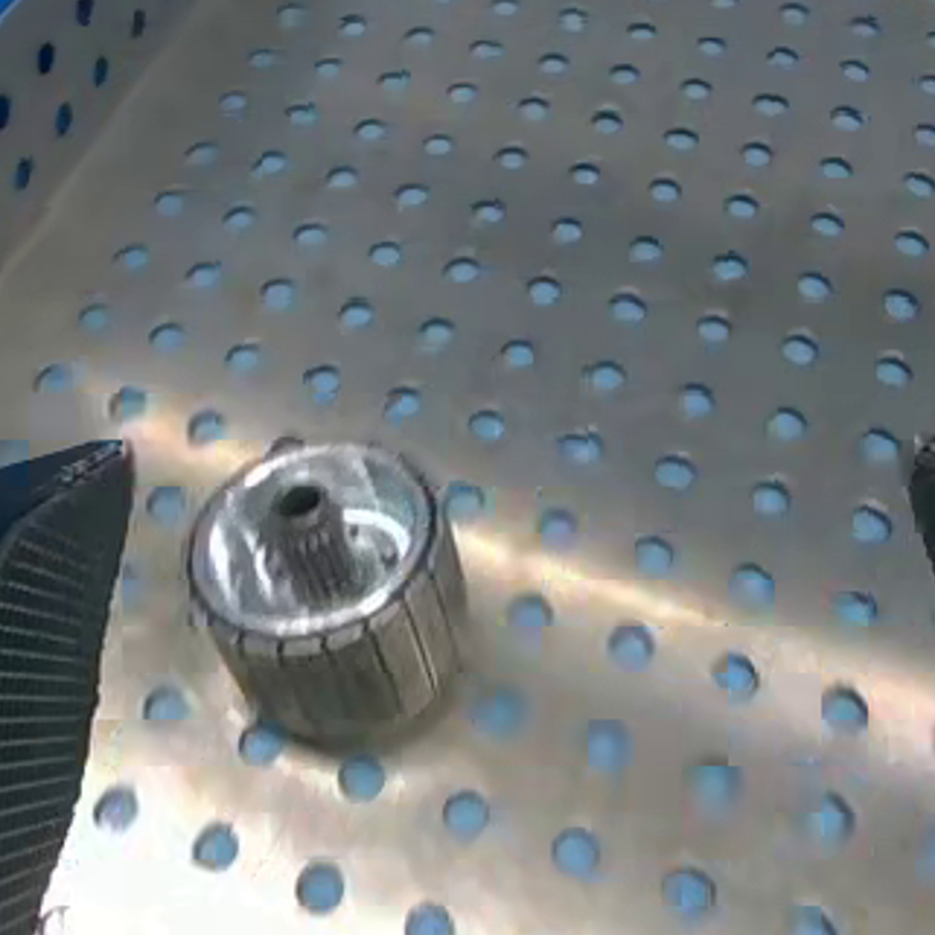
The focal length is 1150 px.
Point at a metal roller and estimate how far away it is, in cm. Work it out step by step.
Pixel: (327, 586)
Edge pixels: (264, 462), (409, 721)
Size in pixels = √((409 − 264)² + (721 − 462)²) = 297 px
Actual size ≈ 4.5 cm
Distance from the camera = focal length × actual size ÷ size in pixels = 1150 × 4.5 ÷ 297 = 17.4 cm
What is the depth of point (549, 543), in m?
0.195
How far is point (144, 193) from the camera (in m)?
0.248
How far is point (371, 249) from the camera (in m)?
0.237
